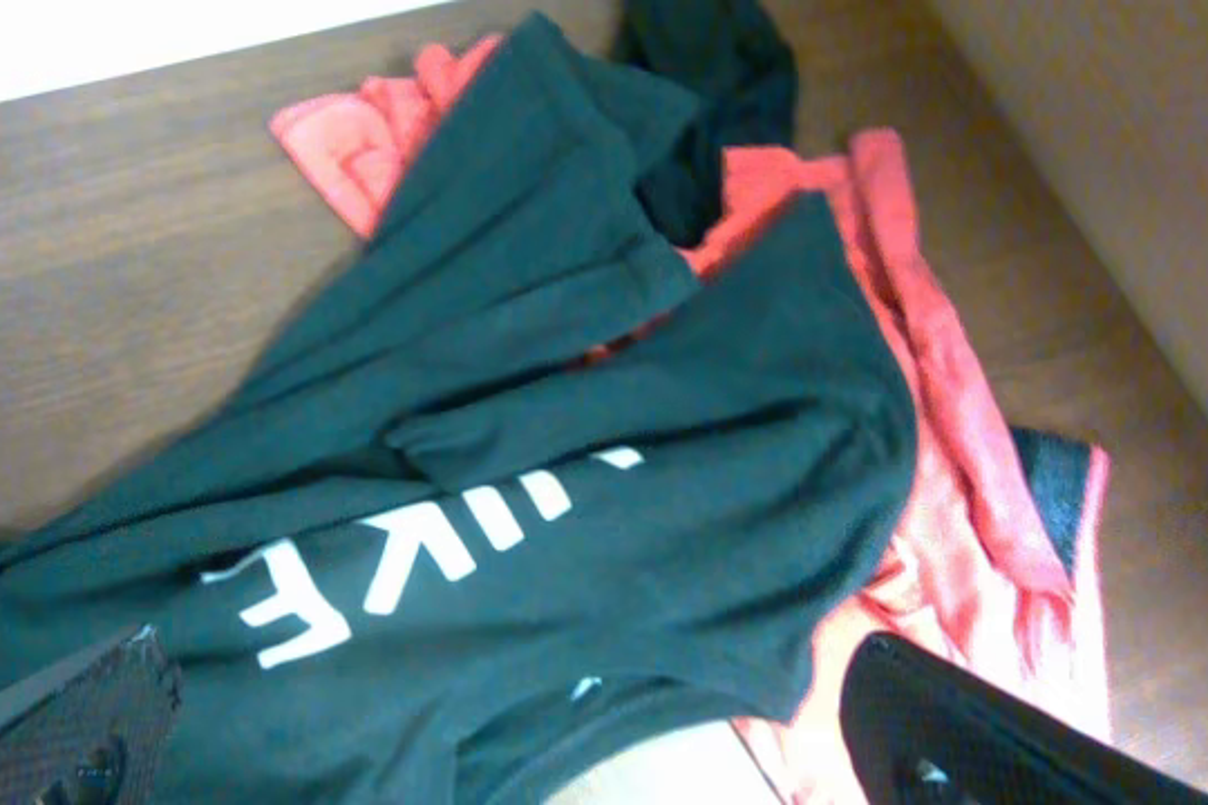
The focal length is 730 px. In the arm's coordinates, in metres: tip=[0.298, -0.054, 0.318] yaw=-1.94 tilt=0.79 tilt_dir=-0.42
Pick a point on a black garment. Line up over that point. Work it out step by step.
Black garment: pixel (406, 678)
Where the gripper would land: (477, 669)
Error right in the picture ~ -0.036 m
Error up in the picture ~ -0.006 m
Picture right, in the arm's axes = (cos(yaw), sin(yaw)) = (cos(-1.94), sin(-1.94)) = (-0.361, -0.933)
Picture up, in the arm's axes = (-sin(yaw), cos(yaw)) = (0.933, -0.361)
Move = error right * picture right + error up * picture up = -0.036 * (-0.361, -0.933) + (-0.006) * (0.933, -0.361) = (0.007, 0.036) m
New position = tip + move = (0.298, -0.054) + (0.007, 0.036) = (0.305, -0.018) m
Distance to move = sqrt(0.007**2 + 0.036**2) = 0.037 m
Lined up to begin with (within 0.02 m)? 0.037 >= 0.02, so no
